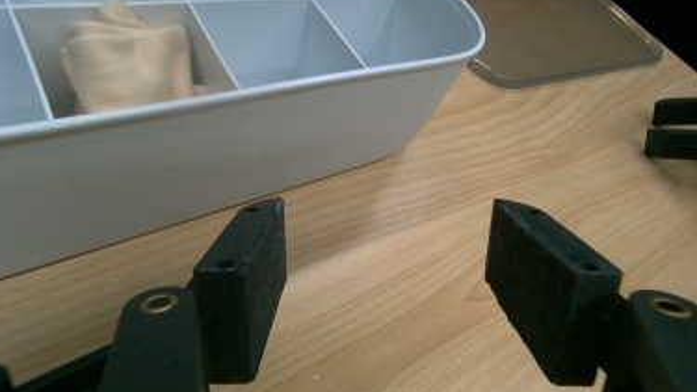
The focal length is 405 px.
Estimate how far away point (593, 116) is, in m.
0.341
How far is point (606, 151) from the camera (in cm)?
31.7
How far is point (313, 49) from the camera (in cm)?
21.3
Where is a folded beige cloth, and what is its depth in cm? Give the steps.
Location: (127, 62)
Endpoints: (61, 62), (187, 42)
Size in pixels = √((187 − 61)² + (62 − 42)²) = 128 px
True size ≈ 4.7 cm
Distance from the camera = focal length × true size ÷ size in pixels = 405 × 4.7 ÷ 128 = 14.9 cm
